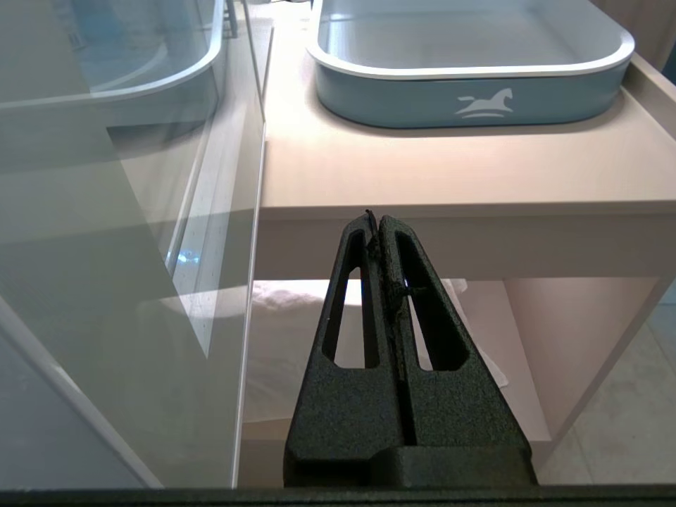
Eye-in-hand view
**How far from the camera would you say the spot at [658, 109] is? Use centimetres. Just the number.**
46.3

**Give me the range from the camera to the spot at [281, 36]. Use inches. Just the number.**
25.4

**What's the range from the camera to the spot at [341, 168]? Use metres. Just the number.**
0.423

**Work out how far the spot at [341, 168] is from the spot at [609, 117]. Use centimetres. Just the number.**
29.3

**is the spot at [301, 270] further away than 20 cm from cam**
Yes

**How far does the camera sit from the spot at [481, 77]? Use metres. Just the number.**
0.435

